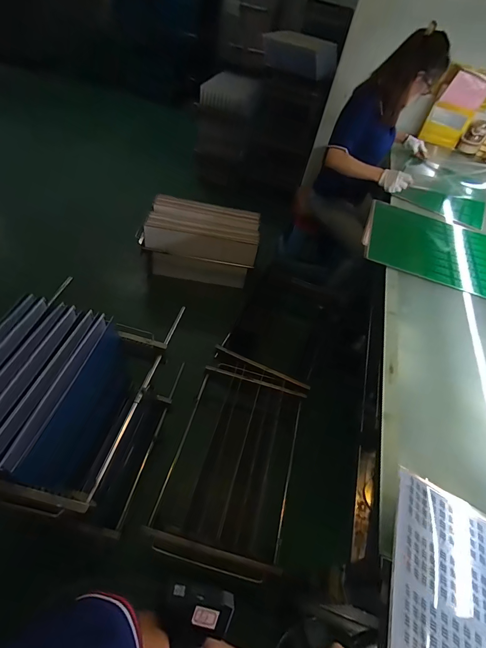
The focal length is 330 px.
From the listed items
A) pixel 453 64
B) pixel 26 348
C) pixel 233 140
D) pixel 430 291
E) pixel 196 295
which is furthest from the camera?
pixel 233 140

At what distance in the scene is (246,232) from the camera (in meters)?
1.854

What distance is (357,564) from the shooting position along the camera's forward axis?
0.629 meters

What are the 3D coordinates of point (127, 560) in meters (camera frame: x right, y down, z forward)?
(-0.320, 0.655, 0.907)

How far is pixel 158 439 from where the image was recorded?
114.0 centimetres

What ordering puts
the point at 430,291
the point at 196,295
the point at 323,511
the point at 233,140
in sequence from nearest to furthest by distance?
the point at 430,291 < the point at 323,511 < the point at 196,295 < the point at 233,140

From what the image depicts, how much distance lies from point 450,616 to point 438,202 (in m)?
2.394

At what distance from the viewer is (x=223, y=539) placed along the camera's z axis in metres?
0.939

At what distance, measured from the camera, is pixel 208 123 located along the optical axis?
7.777 feet

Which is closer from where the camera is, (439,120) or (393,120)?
(393,120)

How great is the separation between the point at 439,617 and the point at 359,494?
0.866 ft

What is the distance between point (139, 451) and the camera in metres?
1.094

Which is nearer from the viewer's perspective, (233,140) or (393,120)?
(393,120)

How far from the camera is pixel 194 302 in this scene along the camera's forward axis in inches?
56.48

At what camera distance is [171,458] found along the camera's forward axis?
113.3 centimetres

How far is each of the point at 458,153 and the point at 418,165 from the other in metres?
0.477

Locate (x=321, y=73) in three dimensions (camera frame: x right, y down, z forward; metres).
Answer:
(0.543, -1.723, 2.253)

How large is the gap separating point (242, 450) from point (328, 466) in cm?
40.8

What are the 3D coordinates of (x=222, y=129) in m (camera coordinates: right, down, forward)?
(-0.149, -1.434, 2.423)

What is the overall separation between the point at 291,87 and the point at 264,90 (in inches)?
7.41

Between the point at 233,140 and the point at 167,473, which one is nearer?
the point at 167,473

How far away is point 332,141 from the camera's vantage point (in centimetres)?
158.0

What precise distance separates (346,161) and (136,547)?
5.281 ft
